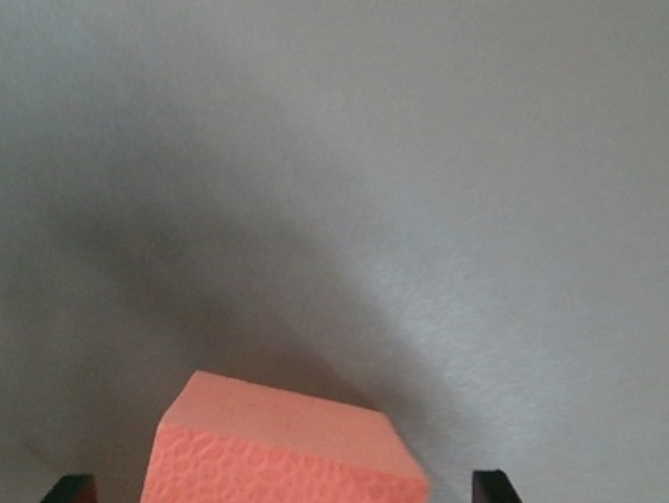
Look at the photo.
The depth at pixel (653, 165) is 20.6 centimeters.
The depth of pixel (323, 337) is 19.7 centimeters.
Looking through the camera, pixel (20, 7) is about 19.1 centimeters away.
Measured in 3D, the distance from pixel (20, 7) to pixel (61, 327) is 9.8 centimeters.
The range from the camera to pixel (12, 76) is 19.0 centimeters.
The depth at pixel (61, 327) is 19.0 centimeters.
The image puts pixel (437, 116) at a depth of 20.1 centimeters.
